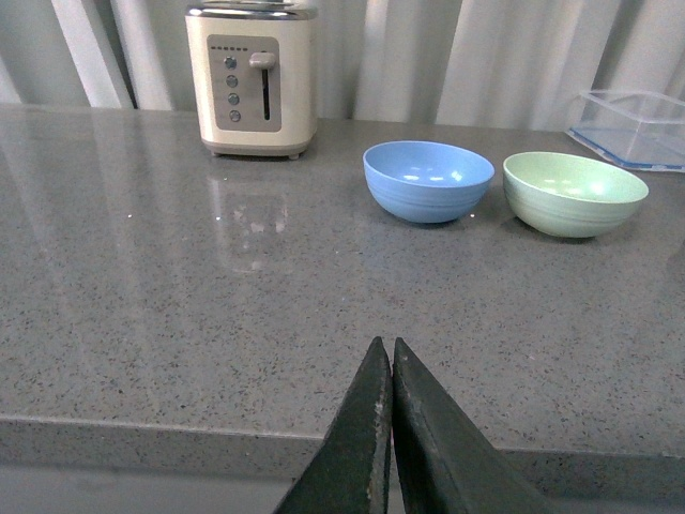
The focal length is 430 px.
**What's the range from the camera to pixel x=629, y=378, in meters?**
approximately 0.269 meters

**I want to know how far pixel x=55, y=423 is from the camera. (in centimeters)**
approximately 22.7 centimeters

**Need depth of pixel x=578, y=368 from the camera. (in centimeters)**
approximately 27.4 centimeters

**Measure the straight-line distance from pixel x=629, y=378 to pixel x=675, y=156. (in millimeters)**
approximately 512 millimeters

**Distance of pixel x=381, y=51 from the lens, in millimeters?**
approximately 725 millimeters

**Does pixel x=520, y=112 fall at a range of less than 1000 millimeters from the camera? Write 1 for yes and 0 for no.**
1

